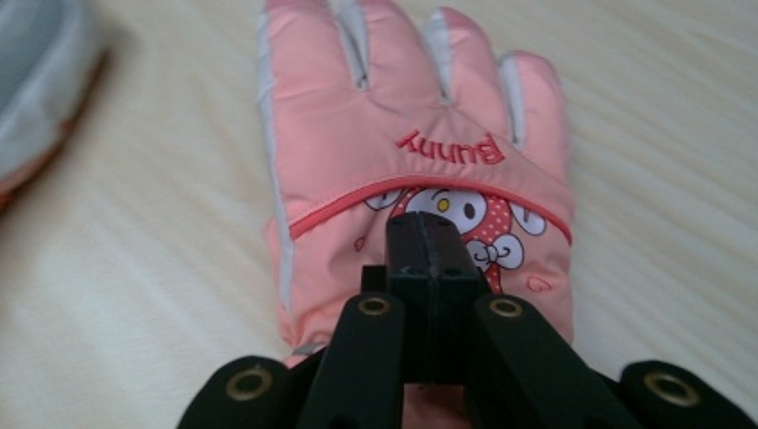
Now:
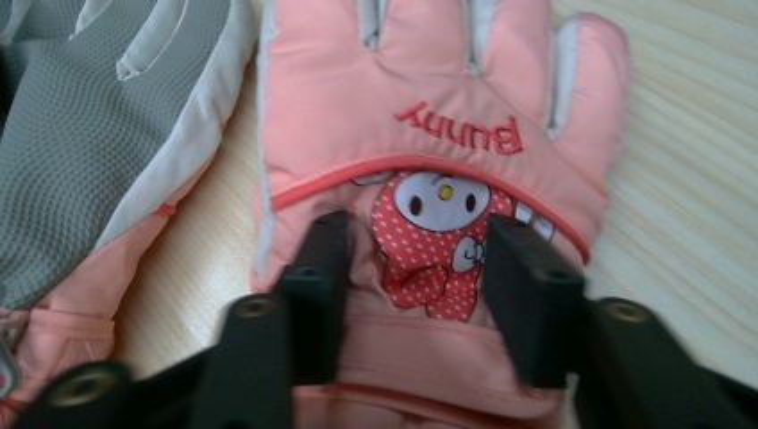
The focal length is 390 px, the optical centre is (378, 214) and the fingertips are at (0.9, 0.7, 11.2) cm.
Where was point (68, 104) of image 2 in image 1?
out of view
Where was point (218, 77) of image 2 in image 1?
[51, 81]
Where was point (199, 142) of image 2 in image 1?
[27, 139]
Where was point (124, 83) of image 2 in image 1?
out of view
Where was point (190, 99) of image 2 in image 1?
[14, 99]
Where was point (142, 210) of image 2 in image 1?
out of view
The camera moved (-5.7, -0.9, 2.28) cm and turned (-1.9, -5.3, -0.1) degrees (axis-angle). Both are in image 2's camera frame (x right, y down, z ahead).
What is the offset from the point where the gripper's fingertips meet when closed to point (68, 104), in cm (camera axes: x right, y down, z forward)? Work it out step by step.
Match in image 1: out of view, so can't triangulate
Estimated depth ≈ 11.8 cm
Right of the camera = (x − centre x) × depth / focal length = (68 − 378) × 11.8 / 390 = -9.4 cm
Down from the camera = (y − centre y) × depth / focal length = (104 − 214) × 11.8 / 390 = -3.3 cm
From the fingertips = (right, down, depth) − fingertips = (-9.4, -3.3, 11.8) − (0.9, 0.7, 11.2) = (-10.3, -4.0, 0.6) cm
Between the fingers? no
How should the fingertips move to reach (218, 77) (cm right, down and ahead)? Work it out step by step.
Match in image 1: (51, 81)
Lens distortion: small
With the camera's turn undone = (51, 81) rotated by (1.9, 5.3, 0.1) degrees = (105, 76)
Parallax in x = 105 − 218 = -113 px
Pixels from centre = 105 − 378 = -273 px
Depth = (focal length × move right − pixels from centre × move ahead) / parallax = (390 × (-5.7) − (-273) × 2.28) / (-113) = (-2223 − (-622.44)) / (-113) = -1600.56 / (-113) = 14.2 cm
Right of the camera = (x − centre x) × depth / focal length = (218 − 378) × 14.2 / 390 = -5.8 cm
Down from the camera = (y − centre y) × depth / focal length = (77 − 214) × 14.2 / 390 = -5.0 cm
From the fingertips = (right, down, depth) − fingertips = (-5.8, -5.0, 14.2) − (0.9, 0.7, 11.2) = (-6.7, -5.7, 3.0) cm
Between the fingers? no
